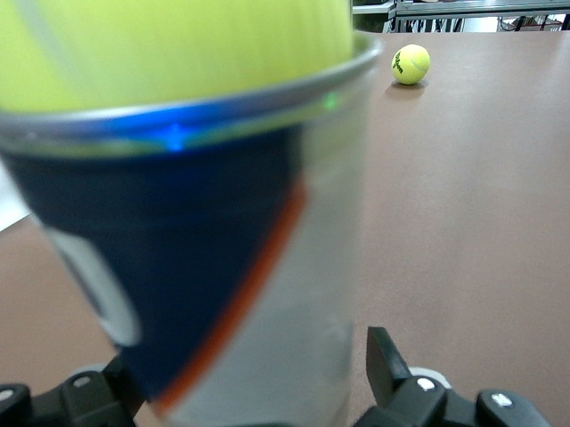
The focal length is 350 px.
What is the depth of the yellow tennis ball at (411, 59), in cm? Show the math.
Real size ≈ 7.2 cm
Endpoints: (411, 44), (411, 84)
Size in pixels = 84 − 44 = 40 px
Distance = focal length × real size / size in pixels = 350 × 7.2 / 40 = 63.0 cm
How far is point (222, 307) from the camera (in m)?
0.127
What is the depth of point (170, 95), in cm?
11.2
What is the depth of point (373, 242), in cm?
32.6
